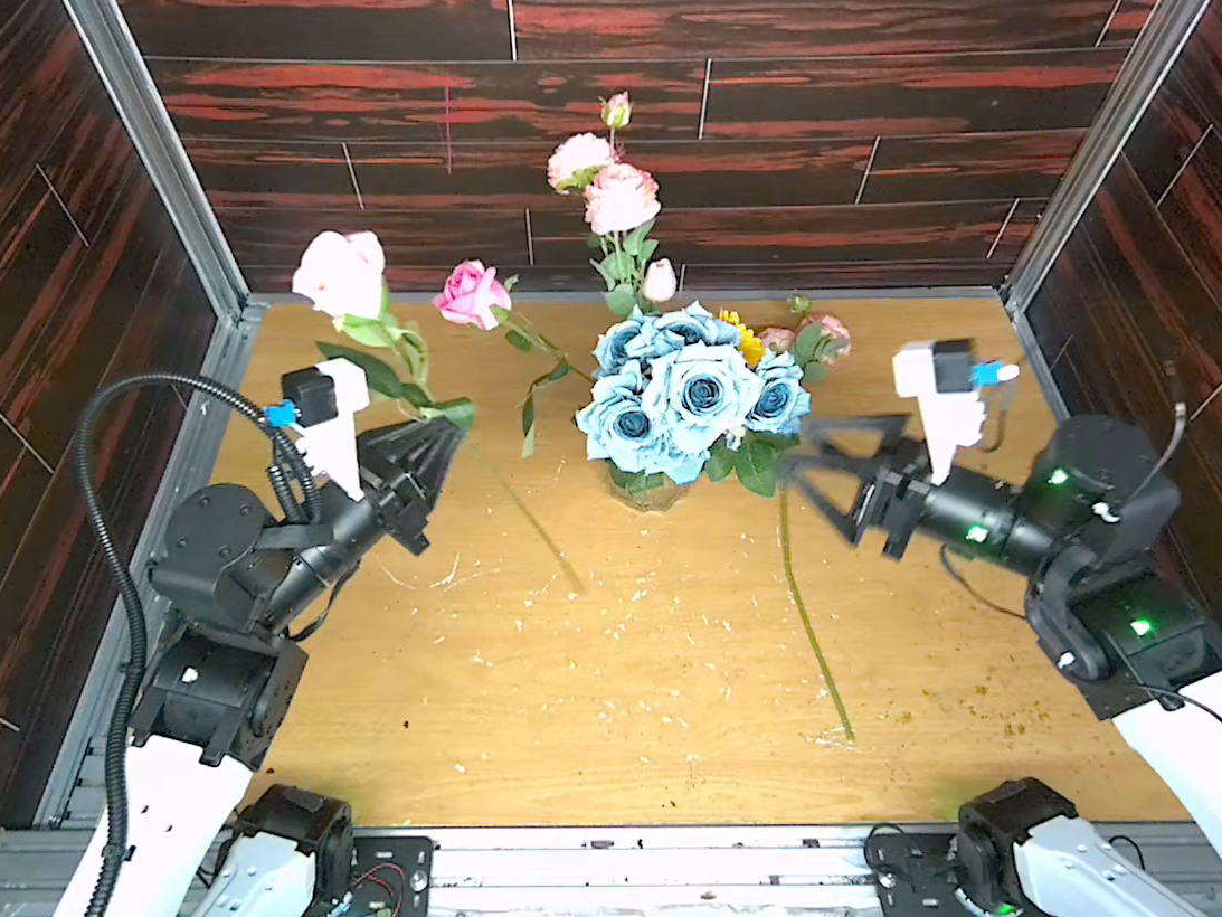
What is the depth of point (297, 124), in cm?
102.0
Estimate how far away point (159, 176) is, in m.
1.057
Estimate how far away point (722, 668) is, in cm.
88.1
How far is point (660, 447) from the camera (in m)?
0.663
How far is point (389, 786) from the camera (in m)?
0.817
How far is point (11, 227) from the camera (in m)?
0.794
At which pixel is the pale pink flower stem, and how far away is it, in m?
(816, 342), 1.086 m
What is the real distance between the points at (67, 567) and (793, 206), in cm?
97.6
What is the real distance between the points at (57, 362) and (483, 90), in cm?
55.3
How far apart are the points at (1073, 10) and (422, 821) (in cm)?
110.1
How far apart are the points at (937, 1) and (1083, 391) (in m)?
0.560
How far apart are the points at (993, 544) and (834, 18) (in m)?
0.625
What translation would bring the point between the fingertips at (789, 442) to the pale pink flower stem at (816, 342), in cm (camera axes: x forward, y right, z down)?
46.5, 15.2, -9.4
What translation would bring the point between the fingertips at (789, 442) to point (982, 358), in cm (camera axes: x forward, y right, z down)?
-7.7, 10.9, -6.2
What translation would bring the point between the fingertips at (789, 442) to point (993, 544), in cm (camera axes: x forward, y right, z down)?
-7.8, 11.5, 6.1
